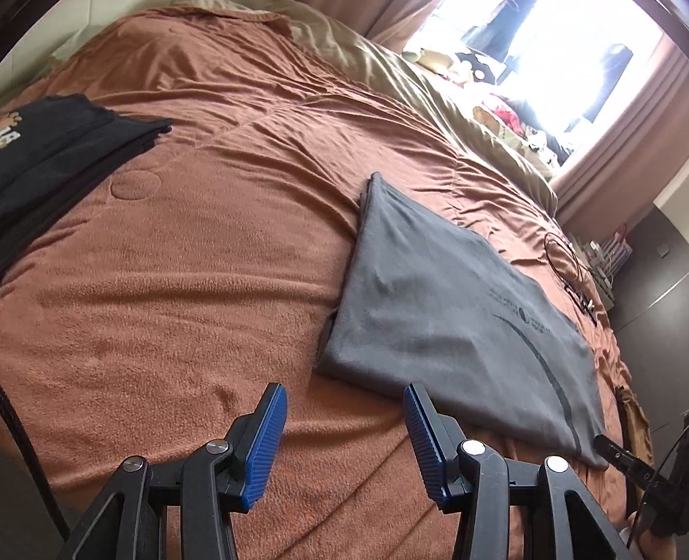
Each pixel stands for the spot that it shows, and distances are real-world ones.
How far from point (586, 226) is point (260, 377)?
81.33 inches

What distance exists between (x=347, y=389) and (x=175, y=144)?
1.116 feet

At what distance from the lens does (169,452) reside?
11.7cm

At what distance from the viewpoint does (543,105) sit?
5.442 feet

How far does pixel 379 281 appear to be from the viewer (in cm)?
26.7

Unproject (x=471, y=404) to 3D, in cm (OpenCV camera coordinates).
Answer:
(10.9, 10.4, 22.0)

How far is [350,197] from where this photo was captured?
0.362m

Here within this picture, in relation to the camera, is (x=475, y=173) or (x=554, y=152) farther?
(x=554, y=152)

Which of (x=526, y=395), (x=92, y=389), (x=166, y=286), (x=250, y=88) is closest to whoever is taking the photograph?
(x=92, y=389)

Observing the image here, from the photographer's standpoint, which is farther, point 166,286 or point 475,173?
point 475,173

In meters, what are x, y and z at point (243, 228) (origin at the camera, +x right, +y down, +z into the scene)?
(-0.091, -0.048, 0.256)

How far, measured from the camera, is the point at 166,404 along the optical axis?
136 mm

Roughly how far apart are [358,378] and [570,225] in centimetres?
194.3

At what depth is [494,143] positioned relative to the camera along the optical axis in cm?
102.7

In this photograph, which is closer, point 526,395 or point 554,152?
point 526,395

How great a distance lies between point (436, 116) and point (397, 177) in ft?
1.993

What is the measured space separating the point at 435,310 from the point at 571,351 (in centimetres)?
36.3

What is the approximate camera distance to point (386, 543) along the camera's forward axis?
0.428 feet

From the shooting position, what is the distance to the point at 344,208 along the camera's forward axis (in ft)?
1.160

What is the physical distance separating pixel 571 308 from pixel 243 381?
780 mm

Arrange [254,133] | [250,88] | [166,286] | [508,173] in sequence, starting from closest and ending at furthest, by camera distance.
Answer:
1. [166,286]
2. [254,133]
3. [250,88]
4. [508,173]

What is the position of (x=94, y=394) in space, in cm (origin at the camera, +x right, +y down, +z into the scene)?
(-14.5, 6.1, 11.6)

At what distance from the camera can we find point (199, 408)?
0.145 m
